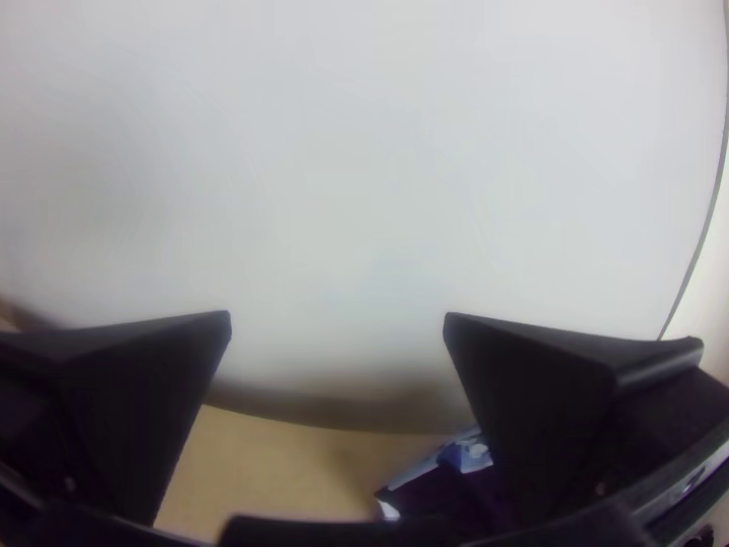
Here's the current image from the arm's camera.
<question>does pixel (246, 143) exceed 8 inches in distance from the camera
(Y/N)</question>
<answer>Y</answer>
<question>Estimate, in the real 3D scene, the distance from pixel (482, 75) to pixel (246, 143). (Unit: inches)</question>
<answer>The distance from pixel (482, 75) to pixel (246, 143) is 11.3 inches.</answer>
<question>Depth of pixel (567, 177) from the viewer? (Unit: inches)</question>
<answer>Pixel (567, 177) appears at a camera distance of 15.0 inches.</answer>
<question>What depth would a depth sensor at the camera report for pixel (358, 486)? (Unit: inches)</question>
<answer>The range from the camera to pixel (358, 486) is 14.5 inches.</answer>
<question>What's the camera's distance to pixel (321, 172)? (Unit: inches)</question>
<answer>Pixel (321, 172) has a depth from the camera of 15.3 inches.</answer>
